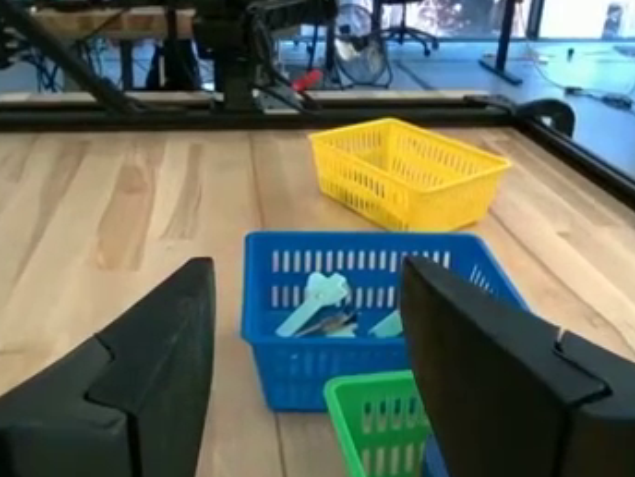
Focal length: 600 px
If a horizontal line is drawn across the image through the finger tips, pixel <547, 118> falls above it.
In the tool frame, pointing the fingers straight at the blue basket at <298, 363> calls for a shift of 0.2 in to the right and 5.3 in down.
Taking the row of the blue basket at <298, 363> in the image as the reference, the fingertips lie above it.
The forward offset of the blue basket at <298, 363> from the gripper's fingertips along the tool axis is 6.2 in.
